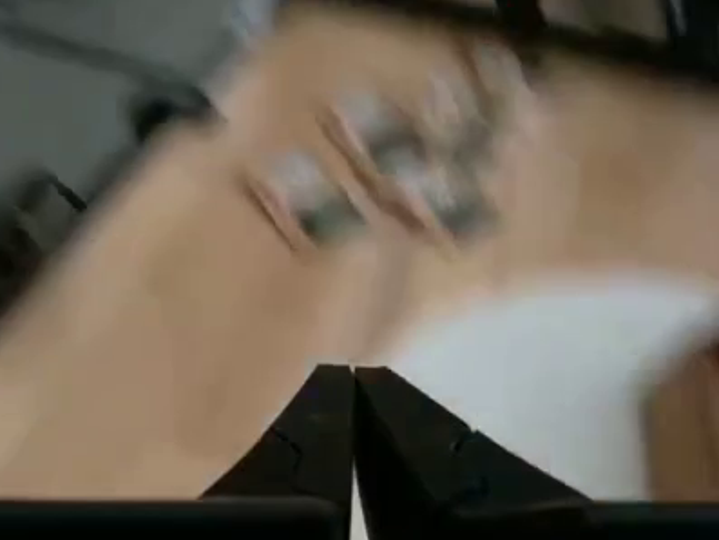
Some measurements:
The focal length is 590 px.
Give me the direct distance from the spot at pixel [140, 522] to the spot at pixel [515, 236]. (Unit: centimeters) About 36.4 centimetres apart.
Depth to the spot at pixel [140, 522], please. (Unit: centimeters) It's 3.3 centimetres away.
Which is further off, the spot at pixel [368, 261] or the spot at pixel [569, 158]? the spot at pixel [569, 158]
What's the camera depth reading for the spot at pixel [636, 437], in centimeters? I'd estimate 28.9 centimetres.
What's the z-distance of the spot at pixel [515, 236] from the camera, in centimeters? Maybe 37.8 centimetres.
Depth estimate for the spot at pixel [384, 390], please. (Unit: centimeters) Around 9.0 centimetres.
